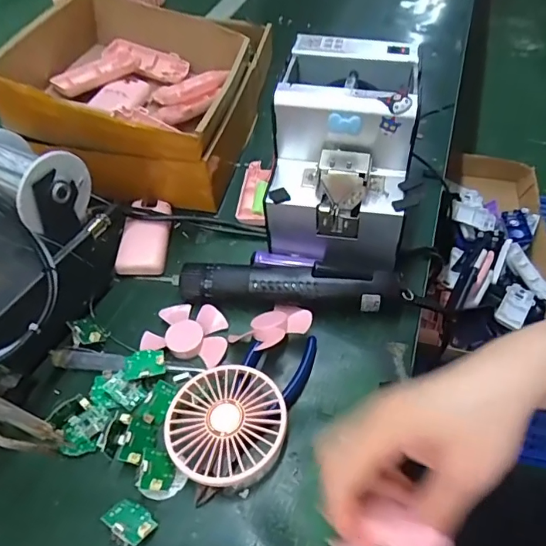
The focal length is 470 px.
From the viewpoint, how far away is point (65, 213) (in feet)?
1.296

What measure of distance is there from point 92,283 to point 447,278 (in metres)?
0.612

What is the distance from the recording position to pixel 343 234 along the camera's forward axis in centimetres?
42.5

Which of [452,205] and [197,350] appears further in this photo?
[452,205]

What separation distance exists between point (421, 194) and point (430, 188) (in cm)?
2.2

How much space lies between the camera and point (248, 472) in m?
0.330

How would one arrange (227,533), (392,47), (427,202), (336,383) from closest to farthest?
(227,533) < (336,383) < (392,47) < (427,202)

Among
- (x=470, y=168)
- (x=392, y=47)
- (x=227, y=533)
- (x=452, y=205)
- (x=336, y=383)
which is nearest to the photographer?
(x=227, y=533)

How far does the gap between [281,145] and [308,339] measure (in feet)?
0.582

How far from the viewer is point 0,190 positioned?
38.2cm

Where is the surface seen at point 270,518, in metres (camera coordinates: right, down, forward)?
(0.000, 0.170, 0.325)

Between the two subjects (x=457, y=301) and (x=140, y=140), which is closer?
(x=140, y=140)

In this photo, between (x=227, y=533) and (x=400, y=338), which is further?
(x=400, y=338)

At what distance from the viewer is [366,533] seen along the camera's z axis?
25.3cm

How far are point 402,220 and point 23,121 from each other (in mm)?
368

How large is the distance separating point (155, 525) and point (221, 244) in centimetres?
26.6

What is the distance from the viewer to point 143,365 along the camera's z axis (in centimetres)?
39.0

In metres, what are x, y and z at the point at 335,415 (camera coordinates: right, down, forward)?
(0.052, 0.114, 0.371)

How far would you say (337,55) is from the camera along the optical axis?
1.463ft

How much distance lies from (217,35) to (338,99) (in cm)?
25.4

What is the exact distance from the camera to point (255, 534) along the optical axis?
0.317m

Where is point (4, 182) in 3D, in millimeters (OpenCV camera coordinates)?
(-197, -67, 381)

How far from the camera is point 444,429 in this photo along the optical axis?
255mm
